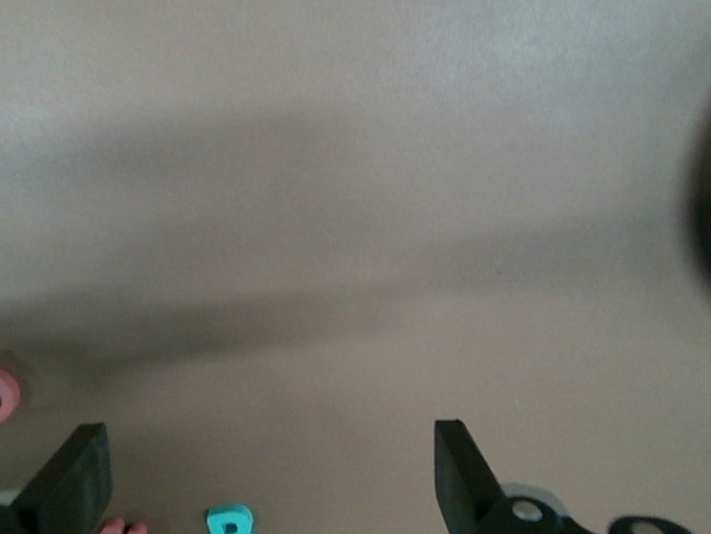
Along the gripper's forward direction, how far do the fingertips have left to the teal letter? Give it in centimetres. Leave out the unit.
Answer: 14.8
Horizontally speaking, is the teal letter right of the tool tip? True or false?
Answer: False
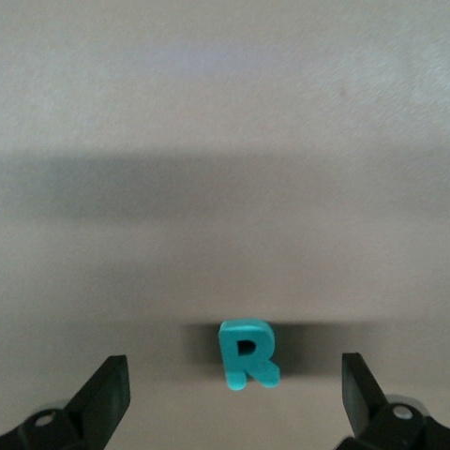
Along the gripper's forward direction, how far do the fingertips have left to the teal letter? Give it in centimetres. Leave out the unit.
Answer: 0.9
